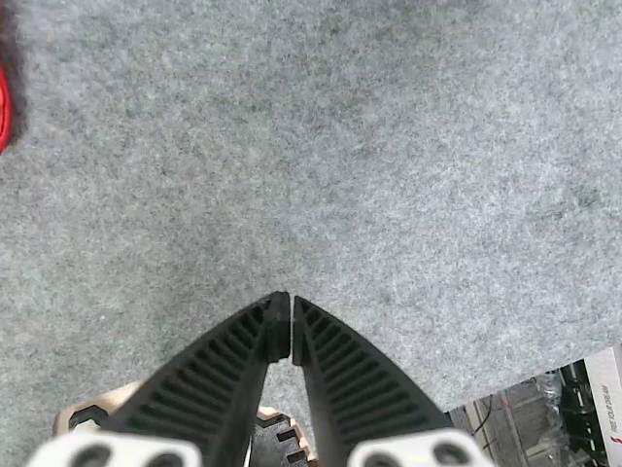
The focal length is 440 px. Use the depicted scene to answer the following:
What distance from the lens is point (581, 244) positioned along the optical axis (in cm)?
26.7

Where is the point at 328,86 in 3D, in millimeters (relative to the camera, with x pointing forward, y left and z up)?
(229, -4, 77)

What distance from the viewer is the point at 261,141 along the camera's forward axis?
0.759ft

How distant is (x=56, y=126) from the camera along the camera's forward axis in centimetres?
21.8

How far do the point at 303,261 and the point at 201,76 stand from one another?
0.363ft

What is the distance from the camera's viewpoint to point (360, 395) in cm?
9.1

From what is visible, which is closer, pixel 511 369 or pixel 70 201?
pixel 70 201

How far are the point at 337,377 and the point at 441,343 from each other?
19.2 centimetres

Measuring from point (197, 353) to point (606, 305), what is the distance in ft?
0.900

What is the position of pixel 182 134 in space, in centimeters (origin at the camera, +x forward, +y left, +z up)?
(22.6, 7.1, 5.1)

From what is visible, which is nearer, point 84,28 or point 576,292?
point 84,28

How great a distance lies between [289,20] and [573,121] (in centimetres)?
16.7

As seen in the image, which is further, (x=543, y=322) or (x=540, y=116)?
(x=543, y=322)

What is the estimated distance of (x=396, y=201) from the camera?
248 millimetres

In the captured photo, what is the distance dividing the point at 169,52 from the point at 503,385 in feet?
0.907

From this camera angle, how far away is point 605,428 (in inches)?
42.19

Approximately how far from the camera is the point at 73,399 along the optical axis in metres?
0.251

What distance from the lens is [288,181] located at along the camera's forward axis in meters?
0.237

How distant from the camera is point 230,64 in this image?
221 millimetres

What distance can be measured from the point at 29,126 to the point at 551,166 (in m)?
0.279

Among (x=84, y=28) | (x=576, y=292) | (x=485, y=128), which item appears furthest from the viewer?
(x=576, y=292)

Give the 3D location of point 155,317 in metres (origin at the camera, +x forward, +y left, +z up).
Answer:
(0.246, 0.092, -0.047)

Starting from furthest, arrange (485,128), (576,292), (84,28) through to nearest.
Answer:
(576,292), (485,128), (84,28)
